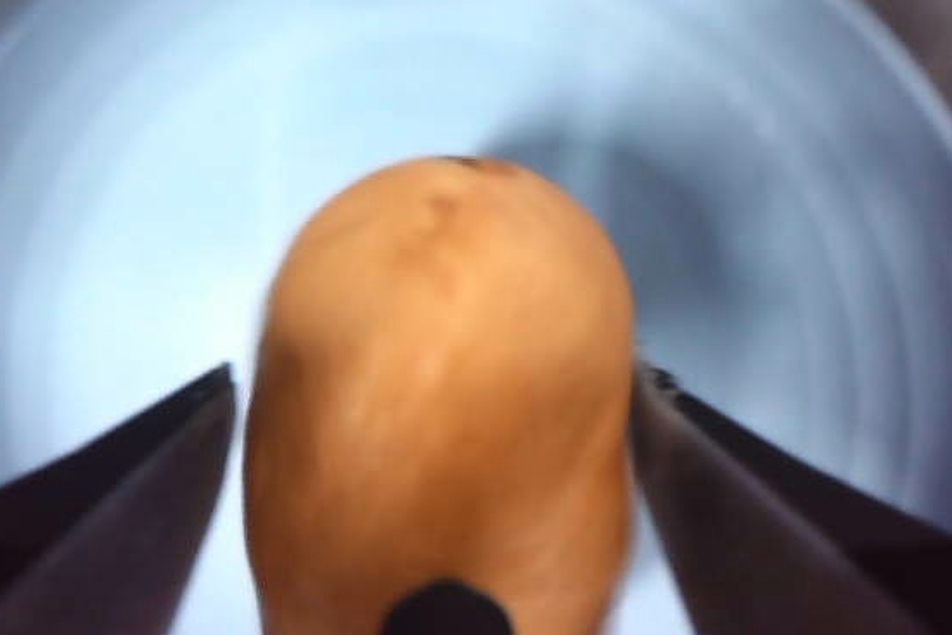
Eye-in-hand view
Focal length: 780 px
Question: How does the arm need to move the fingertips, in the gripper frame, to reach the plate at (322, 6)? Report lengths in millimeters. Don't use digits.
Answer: Left twenty-one millimetres, then up fifty-nine millimetres, then forward forty-two millimetres

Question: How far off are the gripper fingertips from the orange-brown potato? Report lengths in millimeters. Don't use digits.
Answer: Forty-six millimetres

